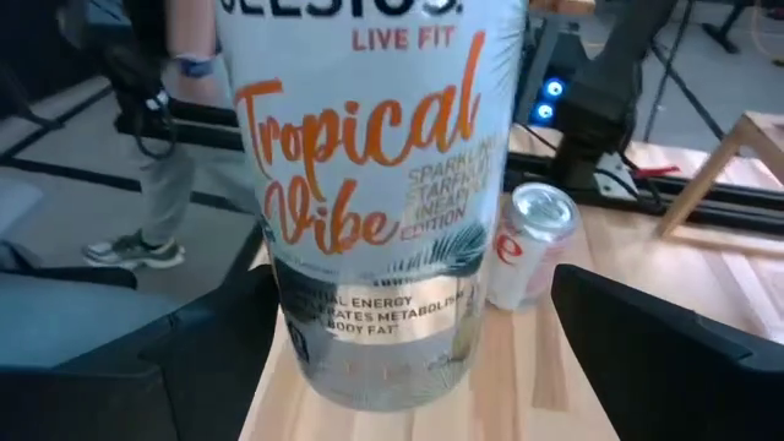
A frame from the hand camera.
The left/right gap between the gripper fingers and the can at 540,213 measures 4.5 inches to the right.
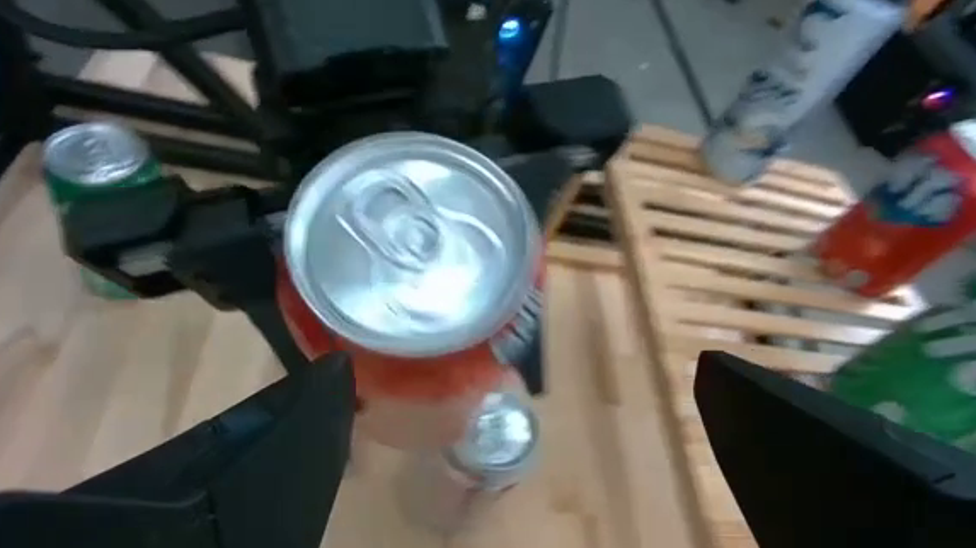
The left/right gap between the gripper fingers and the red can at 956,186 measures 10.6 inches to the right.
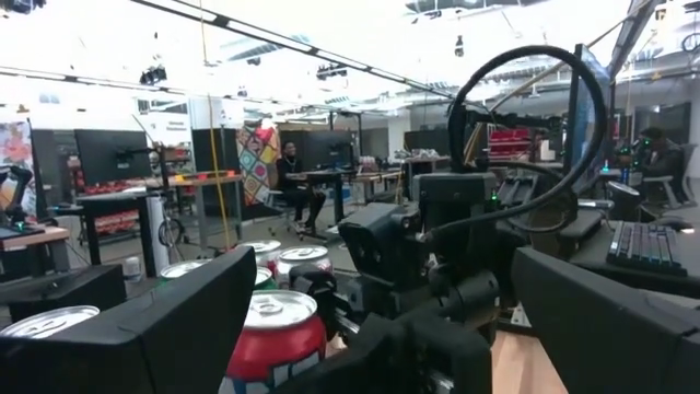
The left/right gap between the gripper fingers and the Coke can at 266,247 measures 4.5 inches to the left.
